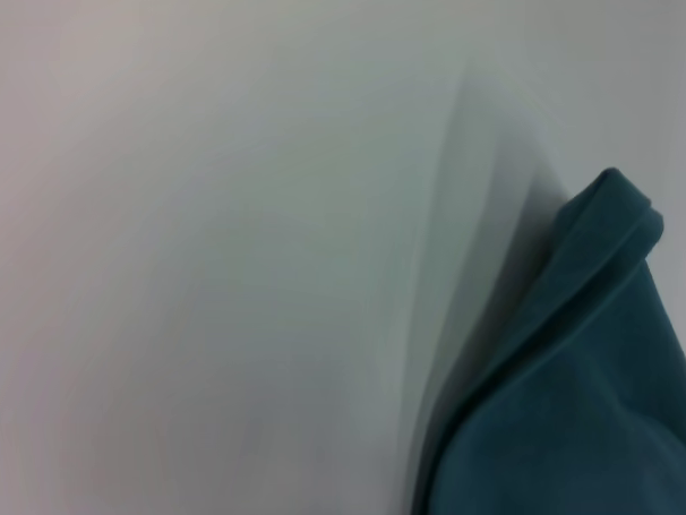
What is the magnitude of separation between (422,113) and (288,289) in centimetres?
9.4

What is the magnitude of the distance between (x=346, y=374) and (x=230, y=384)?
4.2 centimetres

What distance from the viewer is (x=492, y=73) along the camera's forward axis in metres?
0.28

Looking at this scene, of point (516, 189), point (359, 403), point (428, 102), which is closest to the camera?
point (359, 403)

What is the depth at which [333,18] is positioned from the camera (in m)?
0.20

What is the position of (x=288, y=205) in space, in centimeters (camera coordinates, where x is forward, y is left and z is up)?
(18.0, 1.4, 1.4)

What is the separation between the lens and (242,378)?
0.16 m

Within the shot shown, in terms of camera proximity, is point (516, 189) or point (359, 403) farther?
point (516, 189)

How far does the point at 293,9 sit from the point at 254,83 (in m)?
0.03

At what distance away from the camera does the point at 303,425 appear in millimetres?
174

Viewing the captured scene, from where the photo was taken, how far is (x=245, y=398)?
0.525 ft

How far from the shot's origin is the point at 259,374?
0.17 m

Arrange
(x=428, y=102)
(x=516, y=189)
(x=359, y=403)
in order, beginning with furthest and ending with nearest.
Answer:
(x=516, y=189) > (x=428, y=102) > (x=359, y=403)

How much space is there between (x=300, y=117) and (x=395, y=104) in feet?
0.16

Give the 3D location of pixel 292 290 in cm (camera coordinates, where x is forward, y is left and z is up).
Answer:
(17.7, 1.3, -0.8)

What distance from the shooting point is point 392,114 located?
223mm

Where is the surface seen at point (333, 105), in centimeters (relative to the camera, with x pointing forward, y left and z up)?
(19.9, 0.3, 4.4)

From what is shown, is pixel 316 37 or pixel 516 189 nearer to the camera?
pixel 316 37

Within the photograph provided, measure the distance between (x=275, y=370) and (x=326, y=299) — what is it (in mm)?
27

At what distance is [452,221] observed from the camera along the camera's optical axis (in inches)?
9.68

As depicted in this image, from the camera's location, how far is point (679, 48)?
556 mm

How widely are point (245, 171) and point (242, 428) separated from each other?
0.06 metres

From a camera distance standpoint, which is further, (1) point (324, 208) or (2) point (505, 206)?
(2) point (505, 206)
